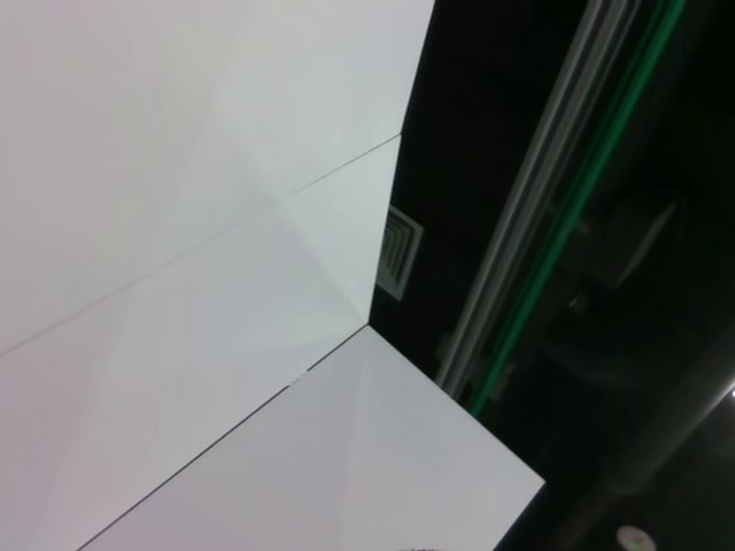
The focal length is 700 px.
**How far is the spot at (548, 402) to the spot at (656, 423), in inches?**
18.7 in or so.

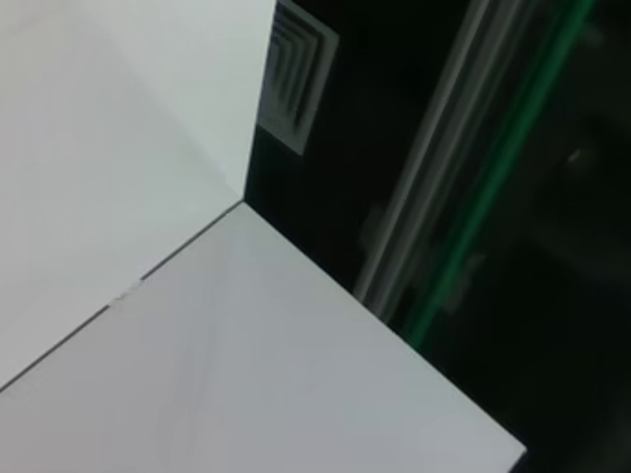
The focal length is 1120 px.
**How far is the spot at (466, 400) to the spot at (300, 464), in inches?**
7.5 in or so.

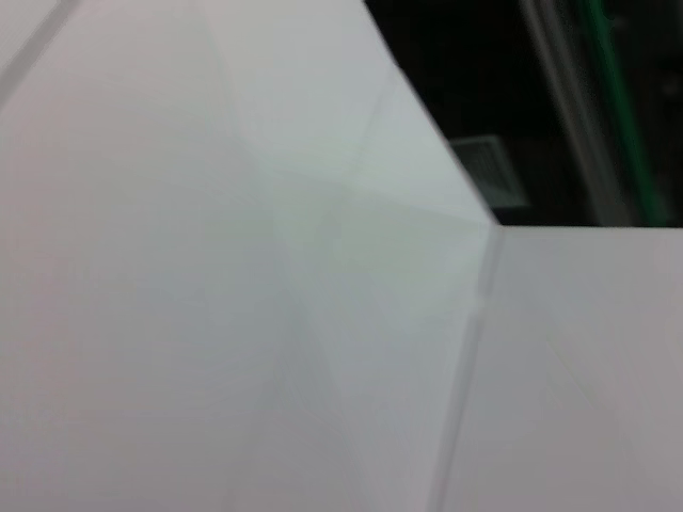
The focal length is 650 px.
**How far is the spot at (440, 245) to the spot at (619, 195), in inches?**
77.5 in or so.

